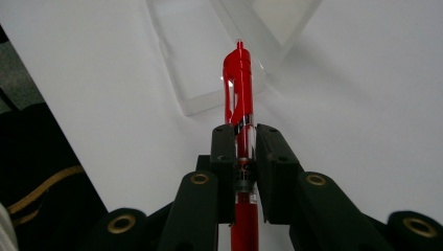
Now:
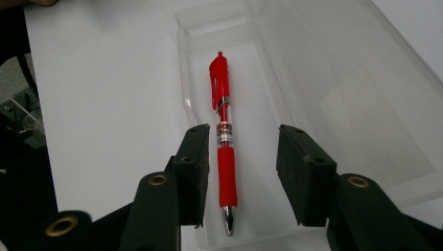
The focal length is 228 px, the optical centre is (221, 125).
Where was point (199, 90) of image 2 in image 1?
[163, 25]
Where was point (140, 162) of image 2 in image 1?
[122, 75]
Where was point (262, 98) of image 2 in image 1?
[214, 25]
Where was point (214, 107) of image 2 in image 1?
moved
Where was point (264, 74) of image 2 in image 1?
[214, 10]
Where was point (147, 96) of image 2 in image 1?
[120, 33]
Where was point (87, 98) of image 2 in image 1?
[63, 41]
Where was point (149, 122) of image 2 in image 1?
[125, 50]
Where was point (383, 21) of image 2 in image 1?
out of view
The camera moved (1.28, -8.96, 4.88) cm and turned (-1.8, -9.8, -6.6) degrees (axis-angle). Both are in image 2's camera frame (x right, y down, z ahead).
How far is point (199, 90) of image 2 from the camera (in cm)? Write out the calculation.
Match in image 1: (163, 25)
Lens distortion: small
Corrected for the turn = (163, 25) rotated by (1.8, 9.8, 6.6) degrees = (215, 15)
Disparity in y = 15 − 90 = -75 px
Pixels from centre = 15 − 125 = -110 px
Depth = (focal length × move down − pixels from centre × move ahead) / disparity = (228 × (-8.96) − (-110) × 4.88) / (-75) = (-2042.88 − (-536.8)) / (-75) = -1506.08 / (-75) = 20.1 cm
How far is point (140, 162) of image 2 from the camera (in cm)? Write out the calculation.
Match in image 1: (122, 75)
Lens distortion: small
Corrected for the turn = (122, 75) rotated by (1.8, 9.8, 6.6) degrees = (171, 62)
Disparity in y = 62 − 162 = -100 px
Pixels from centre = 62 − 125 = -63 px
Depth = (focal length × move down − pixels from centre × move ahead) / disparity = (228 × (-8.96) − (-63) × 4.88) / (-100) = (-2042.88 − (-307.44)) / (-100) = -1735.44 / (-100) = 17.4 cm
